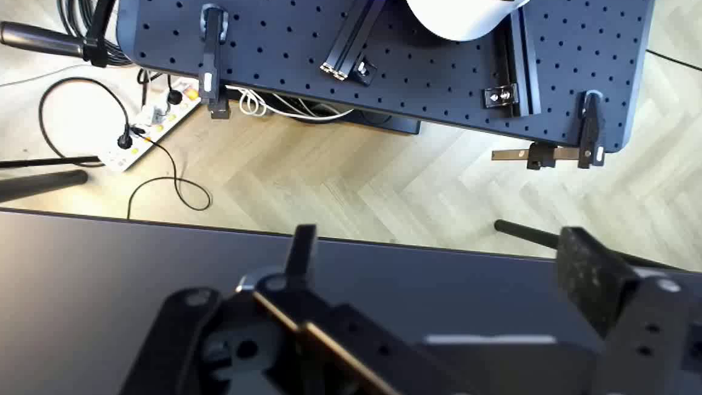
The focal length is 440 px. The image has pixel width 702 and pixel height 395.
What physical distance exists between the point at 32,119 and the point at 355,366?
1.34 metres

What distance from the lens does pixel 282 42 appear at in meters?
0.51

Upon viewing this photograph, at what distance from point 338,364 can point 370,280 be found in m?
0.49

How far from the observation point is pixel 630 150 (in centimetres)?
151.6

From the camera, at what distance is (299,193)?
50.54 inches

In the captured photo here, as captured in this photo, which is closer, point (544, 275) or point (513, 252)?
point (544, 275)

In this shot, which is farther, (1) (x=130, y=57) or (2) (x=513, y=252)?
(2) (x=513, y=252)

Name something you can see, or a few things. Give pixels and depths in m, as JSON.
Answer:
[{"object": "perforated board", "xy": [293, 33], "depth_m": 0.508}, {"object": "floor", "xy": [354, 178], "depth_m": 1.313}]

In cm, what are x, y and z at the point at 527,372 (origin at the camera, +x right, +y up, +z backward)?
(3.4, -3.4, -8.7)

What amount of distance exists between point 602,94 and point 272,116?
0.85 m

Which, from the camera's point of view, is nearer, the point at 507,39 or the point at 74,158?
the point at 507,39

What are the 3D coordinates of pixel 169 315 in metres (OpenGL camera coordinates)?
(-0.041, -0.027, -0.102)

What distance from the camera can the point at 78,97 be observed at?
3.755 ft

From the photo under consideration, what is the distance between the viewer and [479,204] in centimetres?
141.3

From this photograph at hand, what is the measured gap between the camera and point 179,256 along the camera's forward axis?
1.690ft

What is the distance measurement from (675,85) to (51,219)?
1.83 m

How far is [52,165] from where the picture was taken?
112.5 centimetres

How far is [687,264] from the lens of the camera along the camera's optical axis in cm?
163.6
